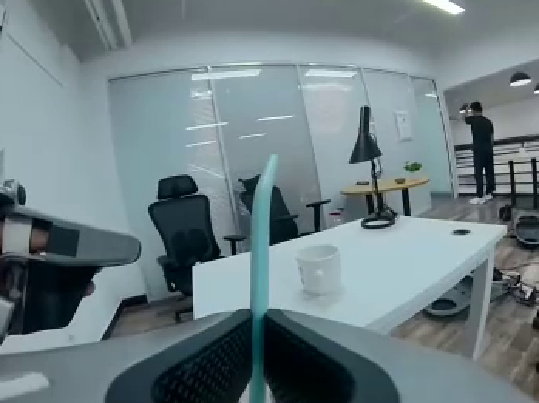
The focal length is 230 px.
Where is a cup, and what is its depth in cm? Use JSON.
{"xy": [318, 267], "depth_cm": 46.3}
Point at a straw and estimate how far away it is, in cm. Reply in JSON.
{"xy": [258, 334], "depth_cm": 10.0}
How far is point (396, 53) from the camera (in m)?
3.16
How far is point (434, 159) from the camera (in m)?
3.44
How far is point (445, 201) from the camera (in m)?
3.56
